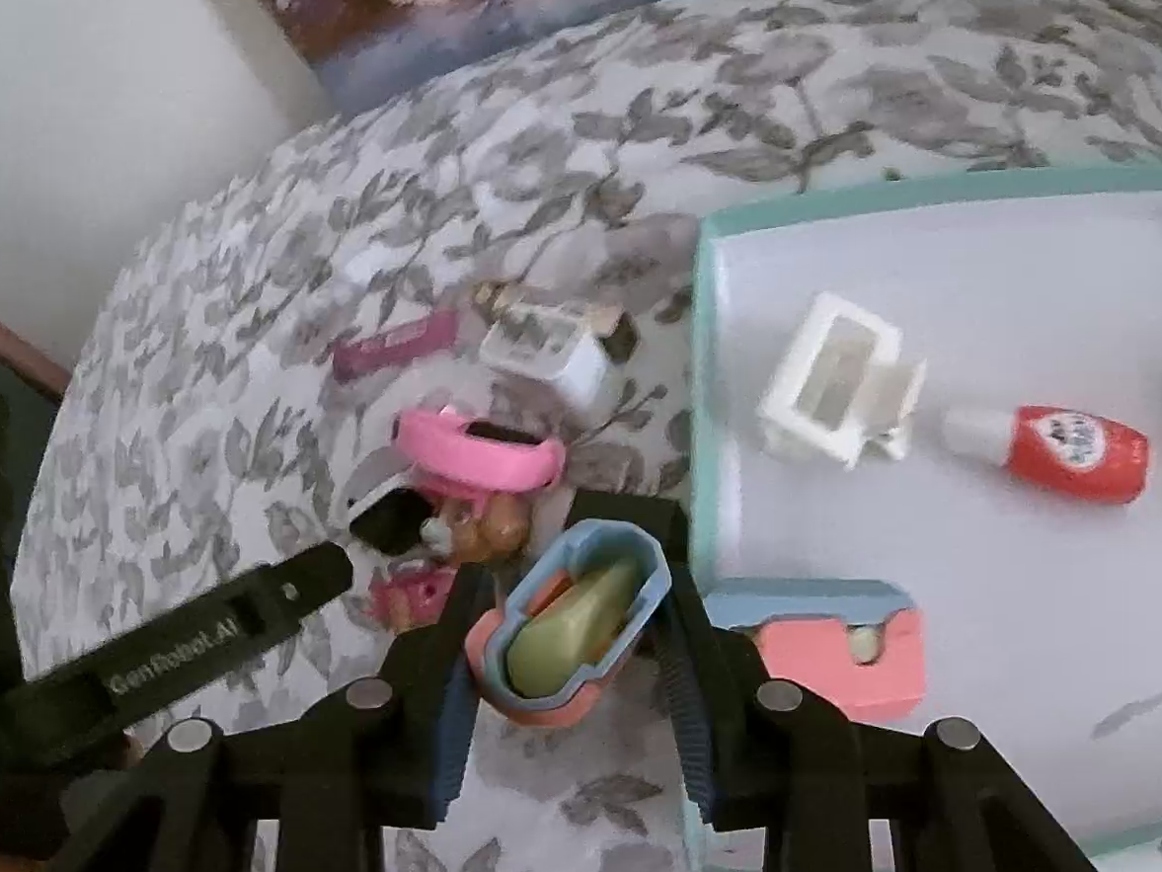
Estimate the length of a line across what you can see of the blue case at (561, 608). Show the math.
Real span ≈ 2.2 cm
Edges: (524, 577), (620, 659)
Span in the image = √((620 − 524)² + (659 − 577)²) = 126 px
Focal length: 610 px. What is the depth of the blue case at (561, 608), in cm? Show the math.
Depth = focal length × real span ÷ span in the image = 610 × 2.2 ÷ 126 = 10.7 cm
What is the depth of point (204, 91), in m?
0.537
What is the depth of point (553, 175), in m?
0.322
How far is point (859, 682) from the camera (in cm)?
13.8
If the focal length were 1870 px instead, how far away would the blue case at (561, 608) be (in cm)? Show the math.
Depth = focal length × real span ÷ span in the image = 1870 × 2.2 ÷ 126 = 32.7 cm
